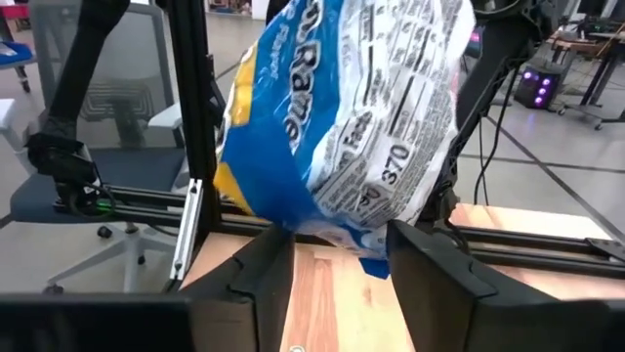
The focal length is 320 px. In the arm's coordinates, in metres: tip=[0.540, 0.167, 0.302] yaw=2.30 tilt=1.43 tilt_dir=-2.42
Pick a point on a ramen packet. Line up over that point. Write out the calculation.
Ramen packet: pixel (342, 128)
Going straight down, the gripper lands at: (343, 231)
Offset right in the image ≈ -0.004 m
Offset up in the image ≈ 0.002 m
Image right, in the arm's axes = (cos(yaw), sin(yaw)) = (cos(2.30), sin(2.30)) = (-0.666, 0.746)
Image up, in the arm's axes = (-sin(yaw), cos(yaw)) = (-0.746, -0.666)
Move = offset right * image right + offset up * image up = -0.004 * (-0.666, 0.746) + 0.002 * (-0.746, -0.666) = (0.001, -0.004) m
New position = tip + move = (0.540, 0.167) + (0.001, -0.004) = (0.541, 0.163) m
Distance to move = sqrt(0.001^2 + (-0.004)^2) = 0.004 m
Lined up before the move (within 0.02 m)? 0.004 < 0.02, so yes
